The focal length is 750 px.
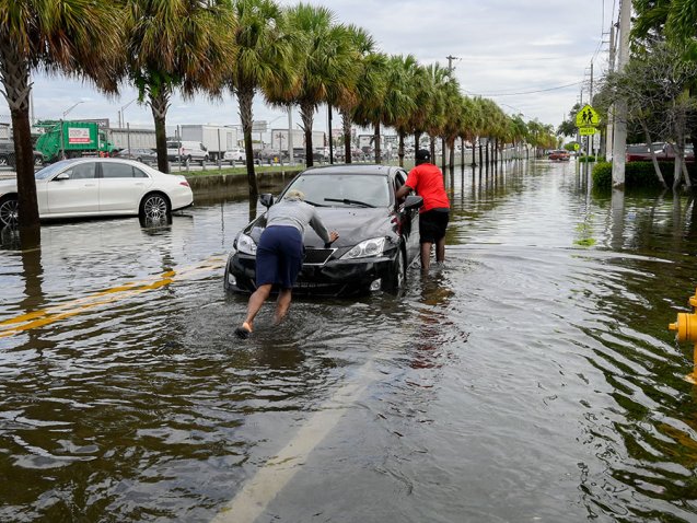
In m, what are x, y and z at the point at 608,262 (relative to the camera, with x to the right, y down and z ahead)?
(3.74, 0.01, 10.60)

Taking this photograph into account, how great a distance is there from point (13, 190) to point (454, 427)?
13.9 metres

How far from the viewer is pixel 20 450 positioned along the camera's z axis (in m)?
4.17

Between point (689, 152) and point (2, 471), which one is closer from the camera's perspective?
point (2, 471)

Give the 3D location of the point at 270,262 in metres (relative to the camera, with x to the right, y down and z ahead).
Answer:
(-0.68, 0.00, 6.63)

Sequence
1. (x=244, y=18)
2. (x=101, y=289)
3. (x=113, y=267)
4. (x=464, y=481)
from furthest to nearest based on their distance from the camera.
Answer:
(x=244, y=18) → (x=113, y=267) → (x=101, y=289) → (x=464, y=481)

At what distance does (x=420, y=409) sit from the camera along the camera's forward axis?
4.66 metres

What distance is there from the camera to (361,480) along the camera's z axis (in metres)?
3.66

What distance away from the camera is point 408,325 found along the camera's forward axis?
684 cm

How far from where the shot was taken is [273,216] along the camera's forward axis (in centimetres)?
677

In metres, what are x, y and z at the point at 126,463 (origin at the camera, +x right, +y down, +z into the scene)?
(-1.15, 1.04, 3.96)

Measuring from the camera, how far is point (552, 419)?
4.45 m

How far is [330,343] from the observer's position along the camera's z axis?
6255mm

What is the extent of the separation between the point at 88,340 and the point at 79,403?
173cm

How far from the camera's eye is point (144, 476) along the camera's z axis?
3.80 meters

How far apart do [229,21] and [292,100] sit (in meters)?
7.88

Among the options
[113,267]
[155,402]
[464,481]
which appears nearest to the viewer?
[464,481]

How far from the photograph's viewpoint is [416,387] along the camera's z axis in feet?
16.7

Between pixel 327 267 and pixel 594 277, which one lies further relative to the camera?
pixel 594 277

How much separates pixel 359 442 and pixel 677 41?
15.8m

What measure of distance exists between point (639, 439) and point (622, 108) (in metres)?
25.4

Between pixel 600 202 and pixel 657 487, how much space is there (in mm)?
20346

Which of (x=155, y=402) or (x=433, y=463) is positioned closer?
(x=433, y=463)
